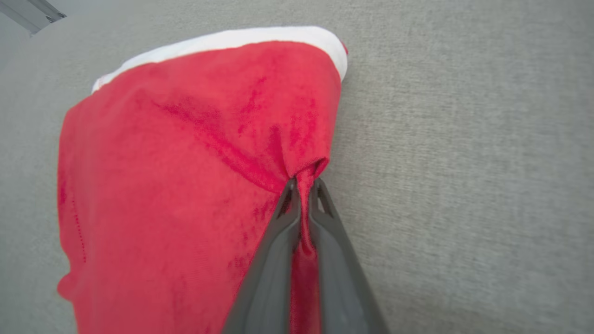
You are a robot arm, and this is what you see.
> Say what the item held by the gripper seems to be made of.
Soft, velvety or plush fabric.
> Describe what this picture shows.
A dark two-fingered gripper is pinching a piece of soft red cloth with a white edge, which lies on a grey surface.
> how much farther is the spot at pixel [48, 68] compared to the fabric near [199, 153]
155 millimetres
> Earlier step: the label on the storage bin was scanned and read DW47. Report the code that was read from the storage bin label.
The storage bin label read DW47.
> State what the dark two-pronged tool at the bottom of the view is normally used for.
It is used for grasping and holding objects.
